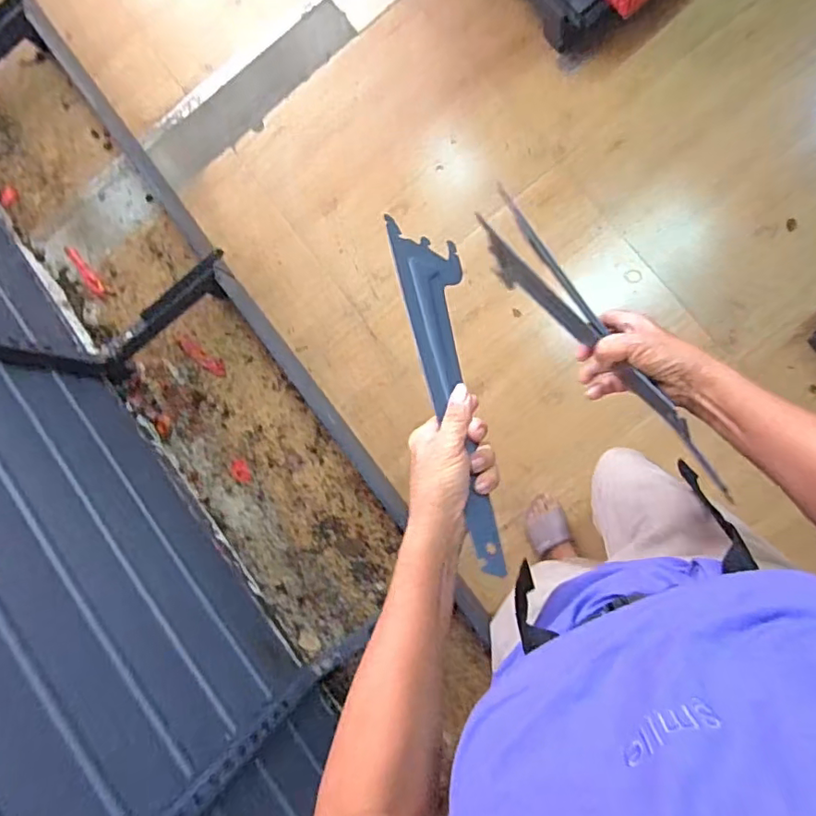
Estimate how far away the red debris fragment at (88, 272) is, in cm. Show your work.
Edges: (65, 246), (105, 297)
True size ~ 16.0 cm
Size in the image = sqrt((105 - 65)**2 + (297 - 246)**2) = 65 px
Focal length ~ 560 px
Distance from the camera = focal length * true size / size in the image = 560 * 16.0 / 65 = 137.8 cm
